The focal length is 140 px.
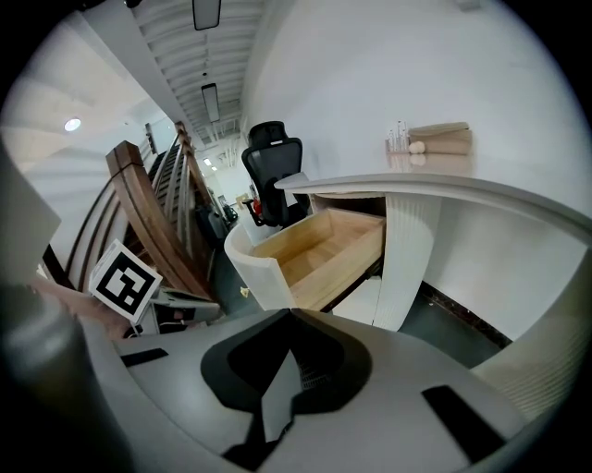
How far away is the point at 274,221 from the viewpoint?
3.859 feet

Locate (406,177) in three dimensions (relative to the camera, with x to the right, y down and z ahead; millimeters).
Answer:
(112, -61, 112)

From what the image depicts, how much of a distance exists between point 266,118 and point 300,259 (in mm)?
2003

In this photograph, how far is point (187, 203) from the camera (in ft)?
4.895

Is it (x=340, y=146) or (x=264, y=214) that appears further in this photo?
(x=264, y=214)

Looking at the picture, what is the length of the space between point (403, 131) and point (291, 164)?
2.875 feet

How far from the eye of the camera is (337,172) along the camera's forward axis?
0.939 m

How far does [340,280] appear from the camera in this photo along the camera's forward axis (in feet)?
0.832

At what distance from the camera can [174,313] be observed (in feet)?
0.483

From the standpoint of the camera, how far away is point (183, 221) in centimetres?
109.8

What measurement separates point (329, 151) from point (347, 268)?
3.125 feet

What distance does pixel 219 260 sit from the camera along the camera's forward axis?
1.776 metres

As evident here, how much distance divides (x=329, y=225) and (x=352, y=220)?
0.104m

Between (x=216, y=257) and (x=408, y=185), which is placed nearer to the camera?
(x=408, y=185)

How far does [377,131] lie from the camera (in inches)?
20.68

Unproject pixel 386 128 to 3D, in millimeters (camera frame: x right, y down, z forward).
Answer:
(427, -513, 483)

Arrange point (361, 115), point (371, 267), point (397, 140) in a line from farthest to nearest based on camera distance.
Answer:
point (361, 115)
point (397, 140)
point (371, 267)

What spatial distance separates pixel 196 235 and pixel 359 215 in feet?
5.958

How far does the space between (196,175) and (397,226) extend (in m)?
3.027

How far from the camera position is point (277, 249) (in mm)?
399

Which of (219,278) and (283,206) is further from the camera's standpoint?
(219,278)

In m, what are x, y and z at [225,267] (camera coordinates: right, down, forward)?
(-0.838, 0.352, 1.566)

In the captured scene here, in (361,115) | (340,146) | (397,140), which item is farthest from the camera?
(340,146)
